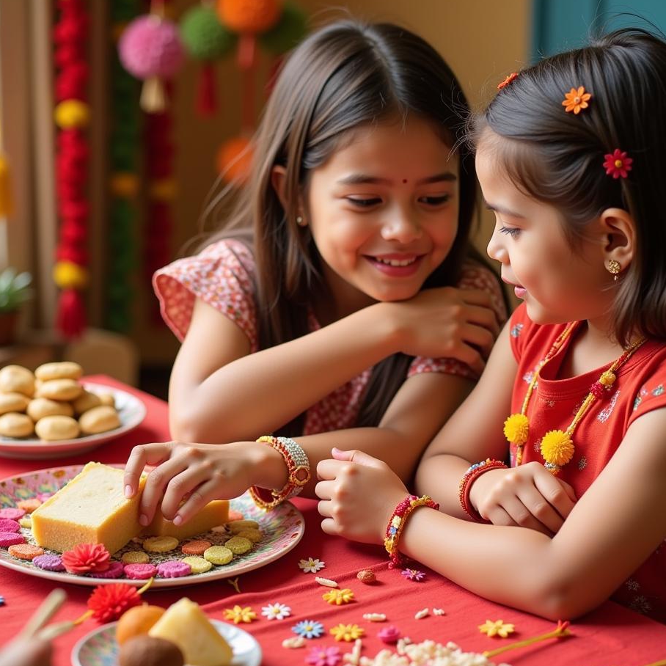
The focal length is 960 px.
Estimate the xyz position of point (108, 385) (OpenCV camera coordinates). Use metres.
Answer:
(-0.39, 0.09, 1.67)

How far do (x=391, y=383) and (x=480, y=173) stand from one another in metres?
0.50

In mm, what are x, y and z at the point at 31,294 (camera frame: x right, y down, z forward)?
(-1010, -129, 3226)

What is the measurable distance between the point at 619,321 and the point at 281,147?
27.4 inches

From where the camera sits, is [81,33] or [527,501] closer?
[527,501]

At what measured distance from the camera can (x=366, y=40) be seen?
150cm

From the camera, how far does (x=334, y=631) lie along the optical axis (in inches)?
34.1

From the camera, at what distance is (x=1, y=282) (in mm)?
2875

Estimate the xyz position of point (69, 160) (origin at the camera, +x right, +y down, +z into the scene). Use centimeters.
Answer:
(-85, -55, 309)

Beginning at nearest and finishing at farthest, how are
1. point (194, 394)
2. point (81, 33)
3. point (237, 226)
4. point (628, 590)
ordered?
point (628, 590) < point (194, 394) < point (237, 226) < point (81, 33)

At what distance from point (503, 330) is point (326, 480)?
336 mm

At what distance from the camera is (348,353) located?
1.39 metres

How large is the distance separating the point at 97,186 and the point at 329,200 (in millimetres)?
2160

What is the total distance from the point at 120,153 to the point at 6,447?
2234 mm

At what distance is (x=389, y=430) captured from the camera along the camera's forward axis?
1318 millimetres

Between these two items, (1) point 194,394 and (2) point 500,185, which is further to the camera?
(1) point 194,394

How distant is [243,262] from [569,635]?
0.89 meters

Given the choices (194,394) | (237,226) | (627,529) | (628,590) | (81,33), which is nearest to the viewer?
(627,529)

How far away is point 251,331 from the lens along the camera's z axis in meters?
1.52

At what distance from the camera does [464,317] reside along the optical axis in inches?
56.3

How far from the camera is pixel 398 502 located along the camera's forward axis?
105 cm

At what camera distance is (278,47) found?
3.11 meters

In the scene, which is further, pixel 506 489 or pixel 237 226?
pixel 237 226
